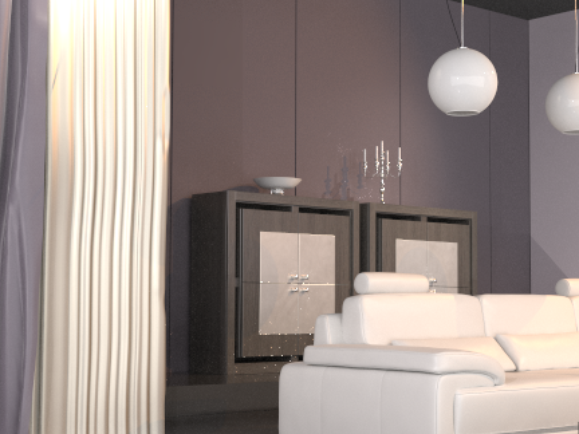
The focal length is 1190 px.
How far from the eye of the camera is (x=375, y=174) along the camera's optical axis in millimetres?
8325

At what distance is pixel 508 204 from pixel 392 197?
1308mm

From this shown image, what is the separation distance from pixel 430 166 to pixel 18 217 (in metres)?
4.28

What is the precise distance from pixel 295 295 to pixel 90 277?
2.06 metres

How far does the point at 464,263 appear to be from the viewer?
8272 millimetres

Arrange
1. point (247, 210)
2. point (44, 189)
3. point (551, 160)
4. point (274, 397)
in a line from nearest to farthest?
point (44, 189), point (274, 397), point (247, 210), point (551, 160)

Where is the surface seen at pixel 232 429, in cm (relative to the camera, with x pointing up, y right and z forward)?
(-110, -29, 610)

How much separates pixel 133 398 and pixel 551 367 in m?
2.02

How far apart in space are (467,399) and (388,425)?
1.09 feet

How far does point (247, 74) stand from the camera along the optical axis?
24.9 ft

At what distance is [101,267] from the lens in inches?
215

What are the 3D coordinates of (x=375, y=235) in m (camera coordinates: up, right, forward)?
(-0.12, 0.57, 7.79)

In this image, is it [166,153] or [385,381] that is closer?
[385,381]

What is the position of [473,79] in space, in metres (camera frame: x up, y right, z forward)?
(0.59, 0.80, 5.15)

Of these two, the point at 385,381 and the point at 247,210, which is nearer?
the point at 385,381

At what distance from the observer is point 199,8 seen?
737cm

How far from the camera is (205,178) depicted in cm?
734

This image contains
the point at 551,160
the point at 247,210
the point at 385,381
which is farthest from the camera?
the point at 551,160

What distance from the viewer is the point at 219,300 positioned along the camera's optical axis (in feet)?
22.8

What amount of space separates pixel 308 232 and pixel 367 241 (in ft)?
1.79

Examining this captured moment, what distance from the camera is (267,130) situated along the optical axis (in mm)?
7689

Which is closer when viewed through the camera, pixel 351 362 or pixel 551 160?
pixel 351 362

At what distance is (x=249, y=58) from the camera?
25.0ft
